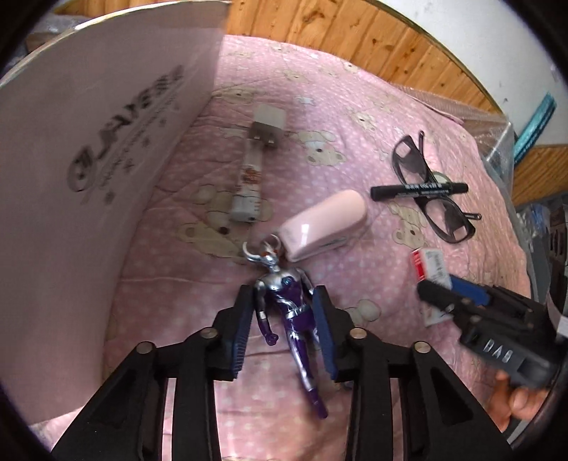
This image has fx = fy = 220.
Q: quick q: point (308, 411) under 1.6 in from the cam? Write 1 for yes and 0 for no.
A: 0
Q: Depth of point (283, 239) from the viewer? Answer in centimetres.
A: Maybe 13.6 cm.
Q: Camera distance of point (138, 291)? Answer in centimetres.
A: Roughly 10.8 cm from the viewpoint.
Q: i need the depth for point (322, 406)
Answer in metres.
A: About 0.101 m.
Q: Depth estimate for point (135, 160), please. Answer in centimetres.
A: About 9.7 cm from the camera.
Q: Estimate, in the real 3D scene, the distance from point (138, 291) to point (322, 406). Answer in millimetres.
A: approx 131 mm
